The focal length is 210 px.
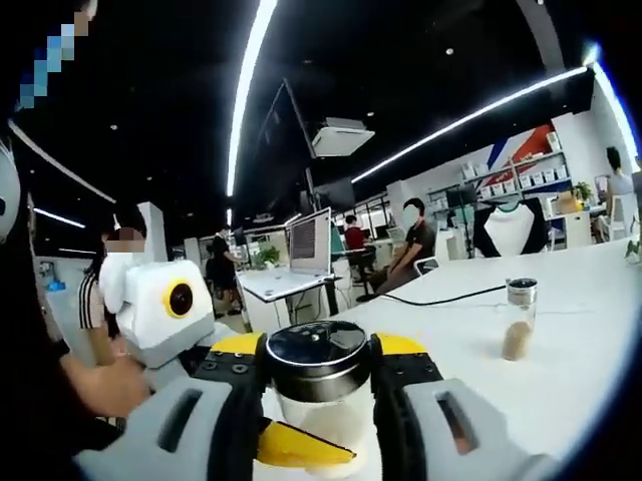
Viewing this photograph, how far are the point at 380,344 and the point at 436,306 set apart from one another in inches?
17.97

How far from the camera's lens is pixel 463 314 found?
355 millimetres

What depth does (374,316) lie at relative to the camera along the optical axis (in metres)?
0.521

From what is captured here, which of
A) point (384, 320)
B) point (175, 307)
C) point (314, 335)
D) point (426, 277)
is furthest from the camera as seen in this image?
point (426, 277)

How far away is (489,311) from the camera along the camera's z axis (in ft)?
1.028

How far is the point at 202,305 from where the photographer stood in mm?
148

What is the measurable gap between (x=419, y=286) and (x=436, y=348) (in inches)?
14.12

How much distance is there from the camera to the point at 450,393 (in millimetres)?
45

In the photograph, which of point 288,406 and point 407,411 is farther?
point 288,406

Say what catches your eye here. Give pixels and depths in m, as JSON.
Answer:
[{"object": "dark cap", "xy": [317, 355], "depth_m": 0.090}]

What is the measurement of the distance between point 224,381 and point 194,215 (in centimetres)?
595.2

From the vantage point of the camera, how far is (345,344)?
0.098 meters

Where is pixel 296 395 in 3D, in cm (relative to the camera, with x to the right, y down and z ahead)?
(-1.1, 7.7, 8.3)

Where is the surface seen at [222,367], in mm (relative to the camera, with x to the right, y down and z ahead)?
(-39, 52, 68)

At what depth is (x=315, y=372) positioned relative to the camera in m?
0.082

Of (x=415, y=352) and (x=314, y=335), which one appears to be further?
(x=314, y=335)

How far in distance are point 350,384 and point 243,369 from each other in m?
0.052

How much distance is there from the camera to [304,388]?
0.082 metres
